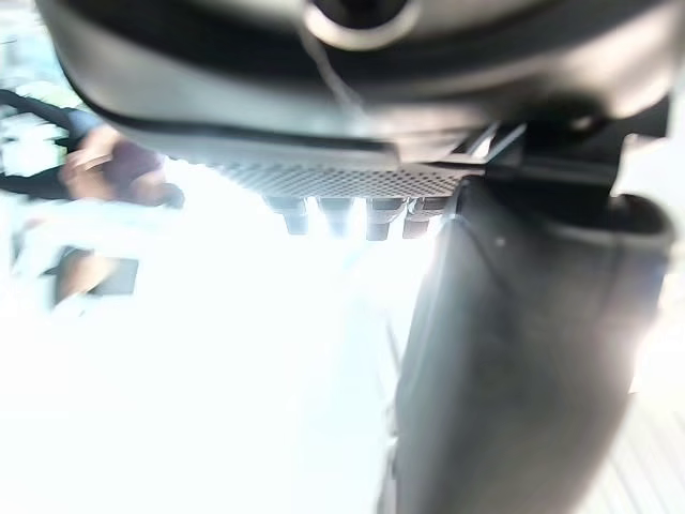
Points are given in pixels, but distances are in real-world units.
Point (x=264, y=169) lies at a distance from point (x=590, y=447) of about 3 inches.
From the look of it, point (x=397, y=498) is 3 inches from the camera.
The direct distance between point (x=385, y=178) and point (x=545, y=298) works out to 2 inches.
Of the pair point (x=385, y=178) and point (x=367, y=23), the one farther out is point (x=385, y=178).
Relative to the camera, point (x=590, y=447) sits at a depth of 2 inches.
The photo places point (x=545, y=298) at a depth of 2 inches.
